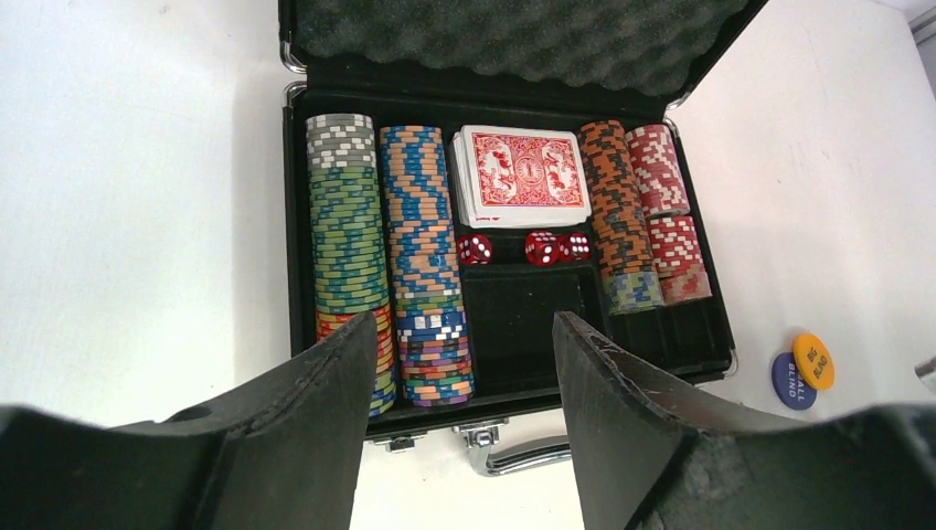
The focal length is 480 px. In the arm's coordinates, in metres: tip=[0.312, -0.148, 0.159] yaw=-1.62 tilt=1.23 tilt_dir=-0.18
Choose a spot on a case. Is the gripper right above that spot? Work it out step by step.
Case: at (556, 65)
Where the gripper would land: (388, 366)
Offset right in the image ≈ 0.099 m
Offset up in the image ≈ 0.204 m
Image right, in the arm's axes = (cos(yaw), sin(yaw)) = (cos(-1.62), sin(-1.62)) = (-0.049, -0.999)
Image up, in the arm's axes = (-sin(yaw), cos(yaw)) = (0.999, -0.049)
Move = offset right · image right + offset up · image up = 0.099 · (-0.049, -0.999) + 0.204 · (0.999, -0.049) = (0.199, -0.109) m
Target = tip + move = (0.312, -0.148) + (0.199, -0.109) = (0.511, -0.257) m
Distance to move = √(0.199² + (-0.109)²) = 0.227 m
Lined up (within 0.02 m)? 0.227 ≥ 0.02, so no
